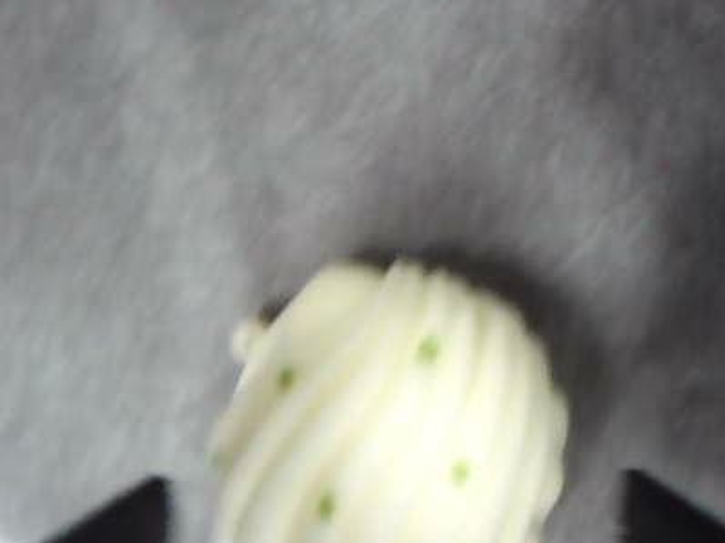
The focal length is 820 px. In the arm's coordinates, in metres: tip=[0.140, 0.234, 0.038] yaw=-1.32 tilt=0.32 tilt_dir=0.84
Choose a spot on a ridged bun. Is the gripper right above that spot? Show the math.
Ridged bun: at (388, 454)
Spot straight below the gripper: (400, 500)
Offset right in the picture: about 0.001 m
Offset up in the picture: about 0.010 m
Picture right, in the arm's axes = (cos(yaw), sin(yaw)) = (cos(-1.32), sin(-1.32)) = (0.248, -0.969)
Picture up, in the arm's axes = (-sin(yaw), cos(yaw)) = (0.969, 0.248)
Move = offset right * picture right + offset up * picture up = 0.001 * (0.248, -0.969) + 0.010 * (0.969, 0.248) = (0.010, 0.002) m
New position = tip + move = (0.140, 0.234) + (0.010, 0.002) = (0.150, 0.236) m
Distance to move = sqrt(0.010^2 + 0.002^2) = 0.010 m
Lined up (within 0.02 m)? 0.010 < 0.02, so yes
